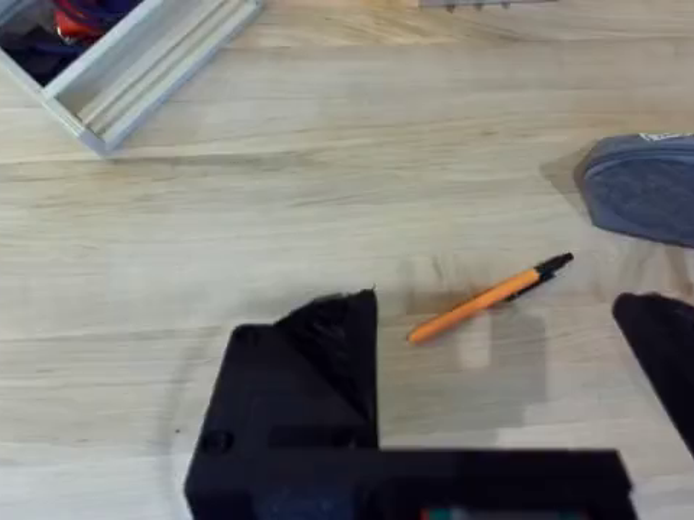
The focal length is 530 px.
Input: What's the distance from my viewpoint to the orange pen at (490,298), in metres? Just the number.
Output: 0.405
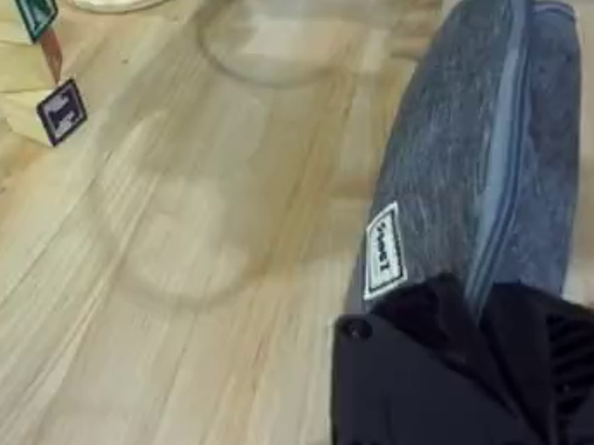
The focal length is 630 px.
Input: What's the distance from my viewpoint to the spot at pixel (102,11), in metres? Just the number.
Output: 0.439
